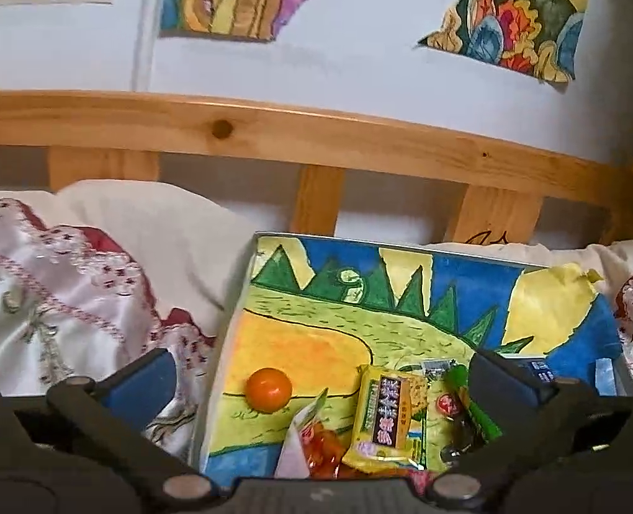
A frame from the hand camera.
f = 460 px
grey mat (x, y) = Not in view
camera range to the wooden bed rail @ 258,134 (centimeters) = 43.5
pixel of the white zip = Not in frame
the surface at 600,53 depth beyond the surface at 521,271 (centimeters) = 7.6
